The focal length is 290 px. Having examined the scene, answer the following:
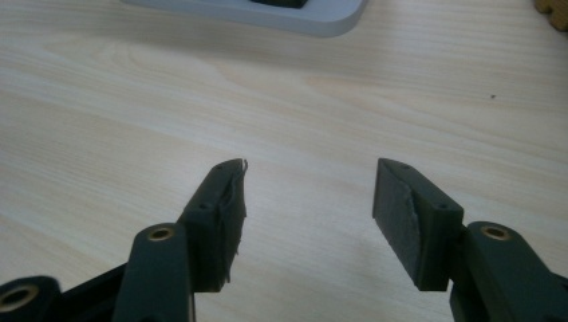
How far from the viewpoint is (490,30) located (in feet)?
0.602

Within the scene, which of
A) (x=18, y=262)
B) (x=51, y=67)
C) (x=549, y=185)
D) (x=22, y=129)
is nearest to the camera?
(x=549, y=185)

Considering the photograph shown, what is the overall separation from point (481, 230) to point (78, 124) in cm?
23.9

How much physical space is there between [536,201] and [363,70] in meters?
0.113

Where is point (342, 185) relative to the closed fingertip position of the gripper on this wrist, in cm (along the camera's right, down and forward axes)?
(2.2, 0.6, 3.9)

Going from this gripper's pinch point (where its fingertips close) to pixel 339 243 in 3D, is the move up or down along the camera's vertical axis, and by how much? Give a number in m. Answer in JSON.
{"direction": "down", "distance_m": 0.033}

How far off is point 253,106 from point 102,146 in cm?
10.3

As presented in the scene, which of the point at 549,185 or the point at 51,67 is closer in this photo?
the point at 549,185

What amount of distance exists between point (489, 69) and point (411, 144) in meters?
0.070

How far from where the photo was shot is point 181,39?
0.231 meters

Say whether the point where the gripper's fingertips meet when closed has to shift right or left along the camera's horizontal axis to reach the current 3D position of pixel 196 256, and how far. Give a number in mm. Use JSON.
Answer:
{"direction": "left", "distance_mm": 30}

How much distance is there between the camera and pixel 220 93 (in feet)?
0.644

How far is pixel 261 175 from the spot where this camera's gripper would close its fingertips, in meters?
0.054

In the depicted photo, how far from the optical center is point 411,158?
15.2 centimetres

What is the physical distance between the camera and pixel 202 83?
203mm

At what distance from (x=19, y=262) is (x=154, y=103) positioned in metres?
0.118

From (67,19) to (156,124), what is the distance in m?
0.181

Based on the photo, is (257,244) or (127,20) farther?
(127,20)

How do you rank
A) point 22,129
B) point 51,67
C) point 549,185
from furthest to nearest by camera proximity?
point 51,67
point 22,129
point 549,185

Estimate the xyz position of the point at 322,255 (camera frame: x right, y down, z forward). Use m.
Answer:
(0.018, 0.045, 0.137)

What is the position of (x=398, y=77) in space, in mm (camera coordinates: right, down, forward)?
(71, -51, 178)

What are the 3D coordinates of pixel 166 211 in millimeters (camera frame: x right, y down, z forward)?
(-65, 28, 161)

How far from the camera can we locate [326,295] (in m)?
0.129

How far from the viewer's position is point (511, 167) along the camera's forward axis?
141mm

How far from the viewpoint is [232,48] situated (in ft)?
0.706

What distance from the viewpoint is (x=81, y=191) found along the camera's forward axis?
0.176 metres
